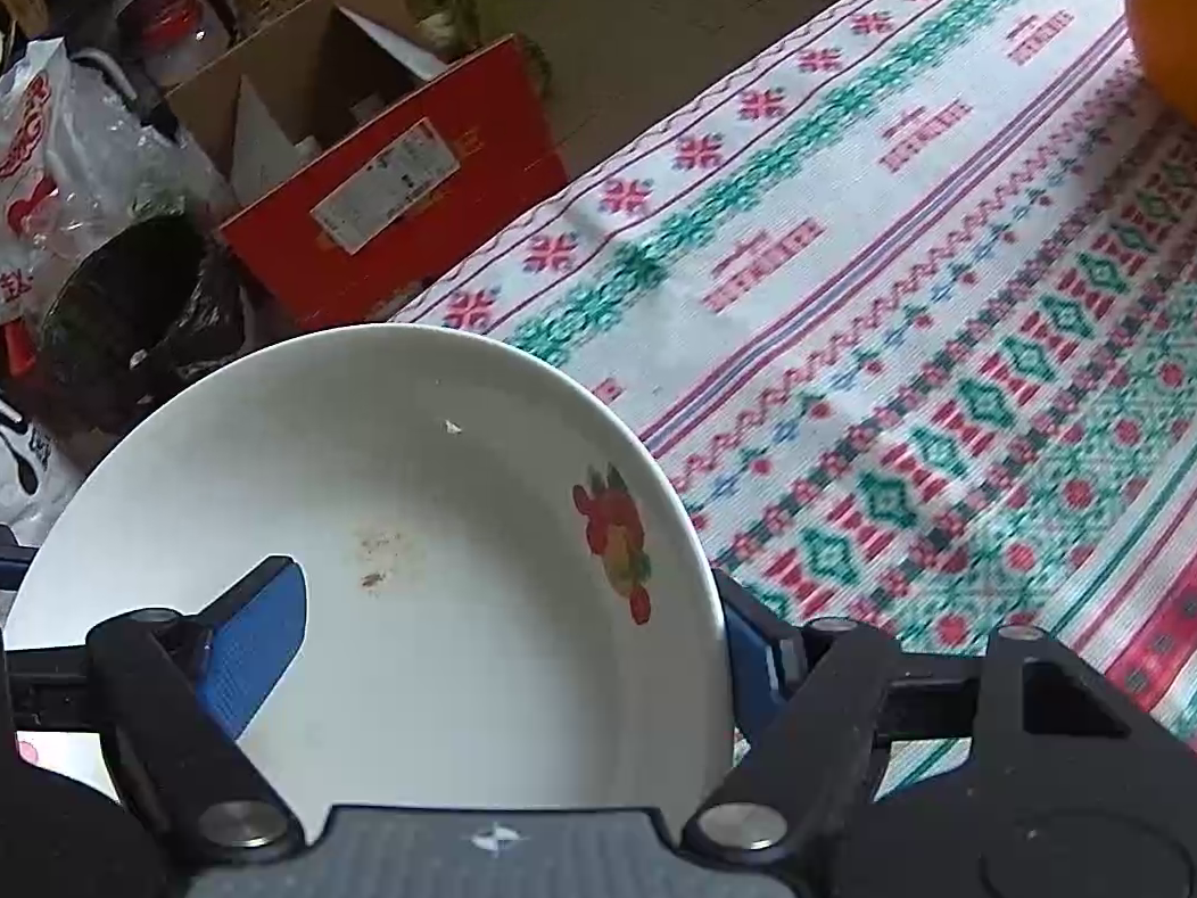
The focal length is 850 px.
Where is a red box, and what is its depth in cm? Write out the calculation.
Pixel: (399, 195)
Opposite edges: (228, 240), (508, 39)
Size in the image = √((508 - 228)² + (240 - 39)²) = 345 px
True size ≈ 29.6 cm
Distance = focal length × true size / size in the image = 850 × 29.6 / 345 = 72.9 cm
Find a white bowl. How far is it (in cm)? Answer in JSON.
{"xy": [438, 483], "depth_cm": 16.8}
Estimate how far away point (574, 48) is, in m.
1.271
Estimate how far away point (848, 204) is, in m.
0.215
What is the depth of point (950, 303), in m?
0.188
